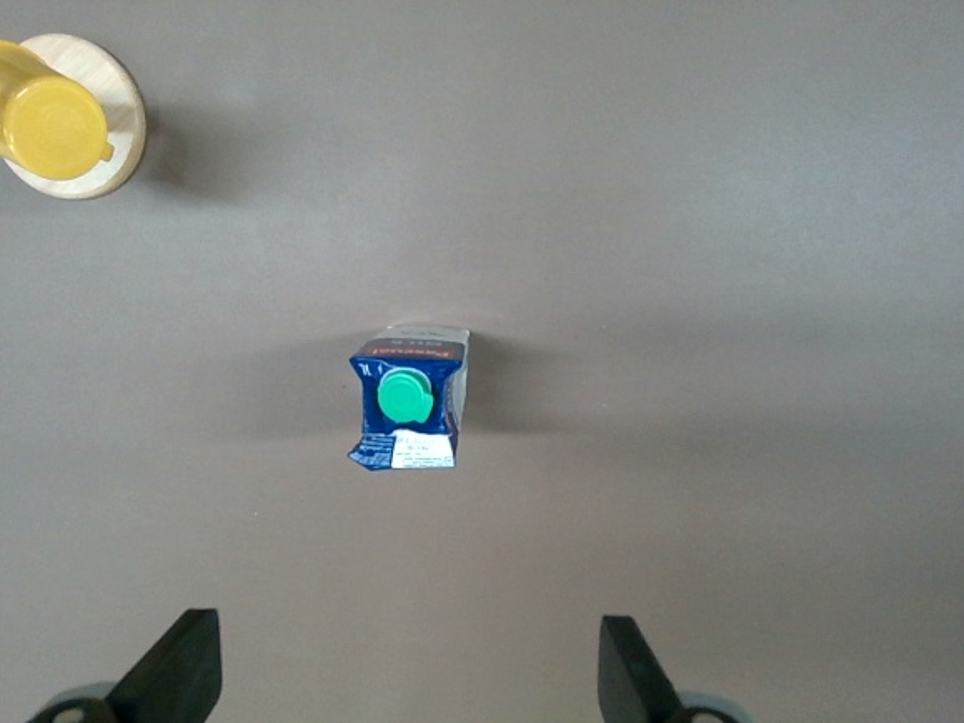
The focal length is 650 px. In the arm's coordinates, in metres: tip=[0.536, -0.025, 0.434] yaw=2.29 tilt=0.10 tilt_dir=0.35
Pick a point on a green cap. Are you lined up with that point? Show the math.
Green cap: at (403, 395)
Spot straight below the gripper: (448, 439)
Gap right in the image ≈ -0.027 m
Gap up in the image ≈ 0.028 m
Image right, in the arm's axes = (cos(yaw), sin(yaw)) = (cos(2.29), sin(2.29)) = (-0.659, 0.752)
Image up, in the arm's axes = (-sin(yaw), cos(yaw)) = (-0.752, -0.659)
Move = gap right * image right + gap up * image up = -0.027 * (-0.659, 0.752) + 0.028 * (-0.752, -0.659) = (-0.003, -0.039) m
Target = tip + move = (0.536, -0.025) + (-0.003, -0.039) = (0.533, -0.064) m
Distance to move = sqrt((-0.003)^2 + (-0.039)^2) = 0.039 m
Lined up (within 0.02 m)? 0.039 >= 0.02, so no
